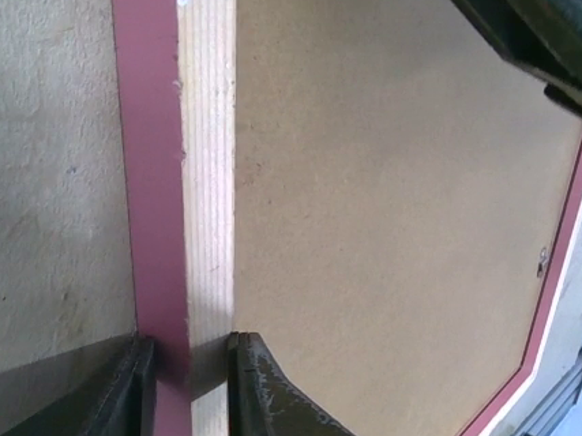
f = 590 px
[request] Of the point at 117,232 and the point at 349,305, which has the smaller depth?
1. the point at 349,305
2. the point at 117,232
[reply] 2
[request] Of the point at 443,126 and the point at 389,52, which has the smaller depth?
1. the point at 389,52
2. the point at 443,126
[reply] 1
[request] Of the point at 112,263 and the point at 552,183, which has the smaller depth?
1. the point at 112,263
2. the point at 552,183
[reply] 1
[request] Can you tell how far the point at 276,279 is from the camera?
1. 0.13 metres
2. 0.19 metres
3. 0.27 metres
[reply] 2
